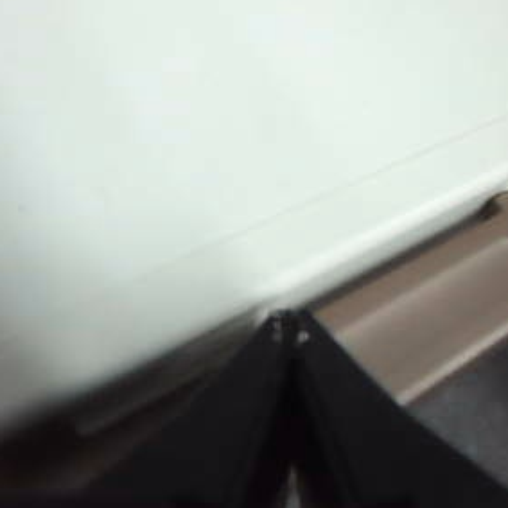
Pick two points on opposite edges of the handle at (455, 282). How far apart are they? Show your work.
Physical size: about 2.4 cm
Opposite edges: (432, 245), (495, 343)
Size in pixels = sqrt((495 - 432)^2 + (343 - 245)^2) = 117 px
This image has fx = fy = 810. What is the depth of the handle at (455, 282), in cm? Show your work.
Depth = focal length * physical size / size in pixels = 810 * 2.4 / 117 = 16.6 cm
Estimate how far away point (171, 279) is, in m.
0.14
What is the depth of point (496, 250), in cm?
17.7
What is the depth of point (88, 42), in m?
0.16
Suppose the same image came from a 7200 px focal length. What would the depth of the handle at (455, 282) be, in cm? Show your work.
Depth = focal length * physical size / size in pixels = 7200 * 2.4 / 117 = 147.7 cm
